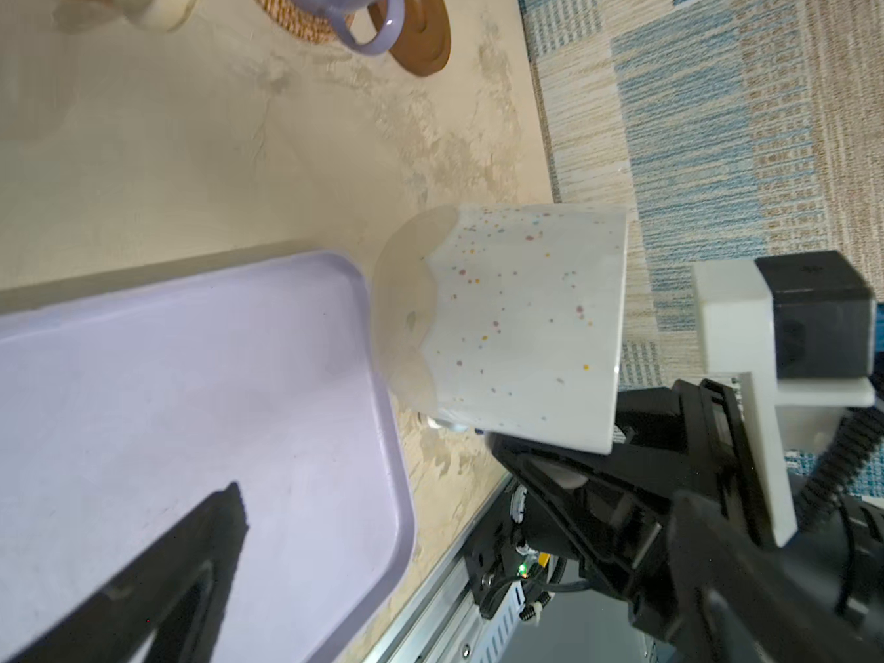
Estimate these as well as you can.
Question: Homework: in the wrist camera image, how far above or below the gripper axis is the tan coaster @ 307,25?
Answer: Up by 9.1 cm

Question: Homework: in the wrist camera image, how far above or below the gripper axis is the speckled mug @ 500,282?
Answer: Up by 1.5 cm

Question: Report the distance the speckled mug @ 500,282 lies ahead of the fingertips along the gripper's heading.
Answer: 7.3 cm

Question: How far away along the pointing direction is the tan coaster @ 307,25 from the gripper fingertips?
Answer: 28.2 cm

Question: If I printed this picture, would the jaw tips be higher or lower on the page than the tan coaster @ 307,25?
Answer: Lower

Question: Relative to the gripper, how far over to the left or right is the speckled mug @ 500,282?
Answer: Right by 1.7 cm

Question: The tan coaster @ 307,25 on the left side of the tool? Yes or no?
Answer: Yes

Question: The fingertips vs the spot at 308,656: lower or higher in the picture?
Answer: Higher

